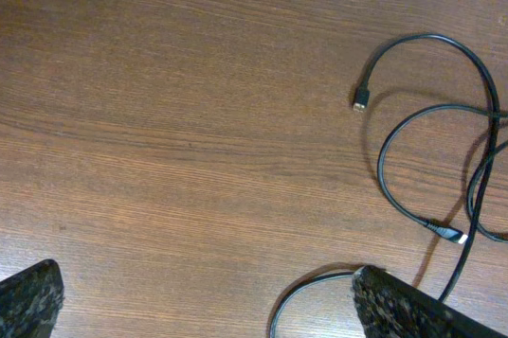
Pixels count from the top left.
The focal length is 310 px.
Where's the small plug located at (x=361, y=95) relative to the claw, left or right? Right.
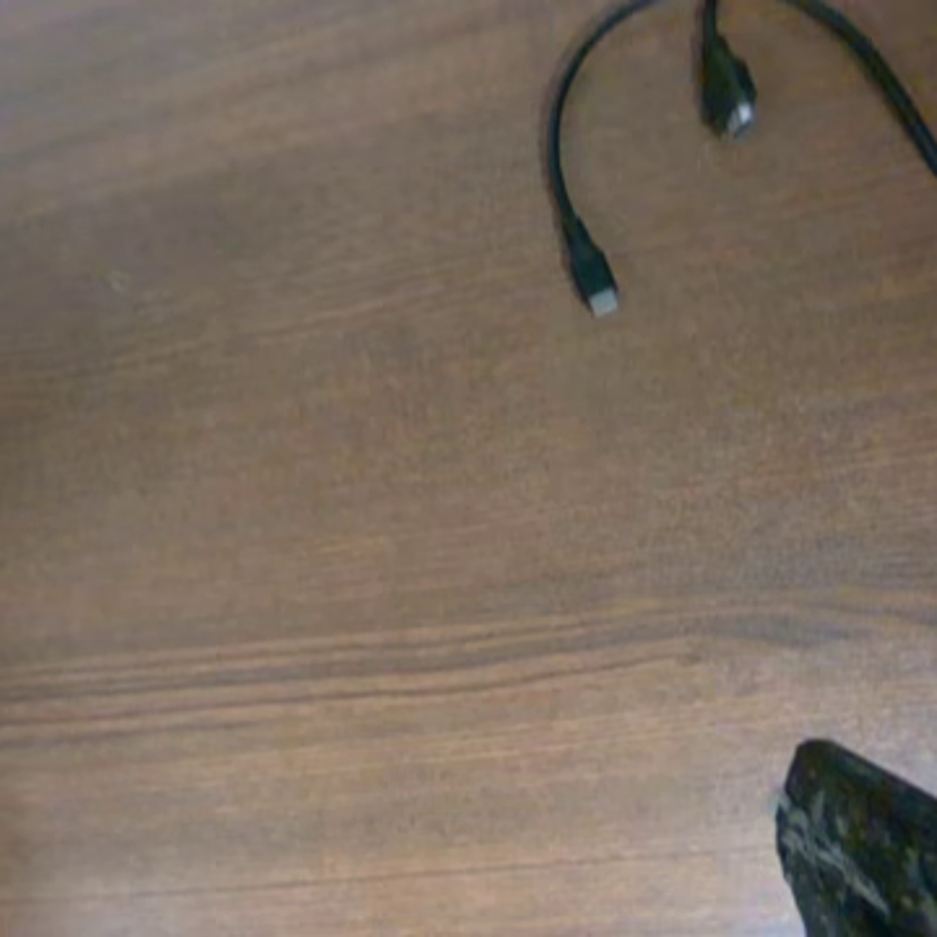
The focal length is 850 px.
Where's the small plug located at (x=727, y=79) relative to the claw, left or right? Right.
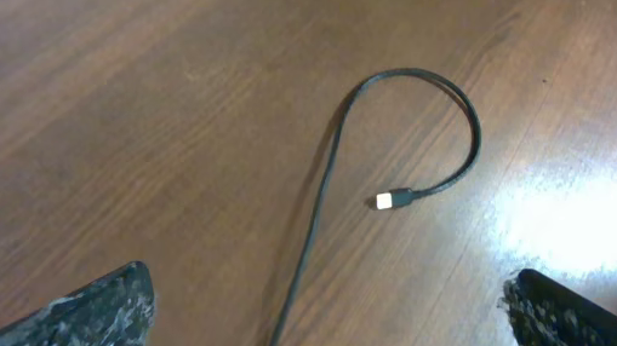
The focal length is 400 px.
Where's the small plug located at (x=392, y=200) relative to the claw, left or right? Right.
